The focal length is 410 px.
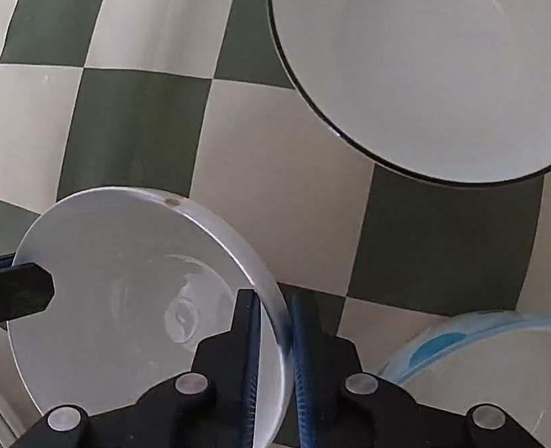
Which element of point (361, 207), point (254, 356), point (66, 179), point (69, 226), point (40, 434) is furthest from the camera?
point (66, 179)

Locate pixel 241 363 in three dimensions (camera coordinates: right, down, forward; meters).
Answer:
(-0.008, 0.033, 0.093)

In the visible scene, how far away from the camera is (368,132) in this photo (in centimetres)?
11.2

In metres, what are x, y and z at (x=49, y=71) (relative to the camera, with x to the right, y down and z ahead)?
(-0.122, -0.080, 0.190)

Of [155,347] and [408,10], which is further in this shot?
[155,347]

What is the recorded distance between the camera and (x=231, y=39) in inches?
6.68

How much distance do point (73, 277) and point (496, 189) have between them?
0.175 metres

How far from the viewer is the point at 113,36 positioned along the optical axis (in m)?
0.181

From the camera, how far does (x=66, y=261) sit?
14.8 centimetres

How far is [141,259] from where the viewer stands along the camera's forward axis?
0.167 meters

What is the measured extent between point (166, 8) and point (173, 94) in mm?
45

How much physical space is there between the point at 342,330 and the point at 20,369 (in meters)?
0.136

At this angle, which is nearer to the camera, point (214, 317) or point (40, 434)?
point (40, 434)

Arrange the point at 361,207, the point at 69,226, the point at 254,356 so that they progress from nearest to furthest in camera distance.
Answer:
the point at 254,356 < the point at 69,226 < the point at 361,207

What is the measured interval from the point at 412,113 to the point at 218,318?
0.114m

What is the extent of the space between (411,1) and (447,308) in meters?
0.130

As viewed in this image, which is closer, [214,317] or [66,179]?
[214,317]

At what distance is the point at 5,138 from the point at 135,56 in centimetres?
9.6

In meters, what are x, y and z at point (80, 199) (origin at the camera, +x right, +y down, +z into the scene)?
(-0.066, -0.008, 0.130)

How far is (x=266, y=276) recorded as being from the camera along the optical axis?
12.5 centimetres

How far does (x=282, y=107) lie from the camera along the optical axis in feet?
0.550

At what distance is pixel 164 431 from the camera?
69 mm

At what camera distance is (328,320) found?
0.170 m
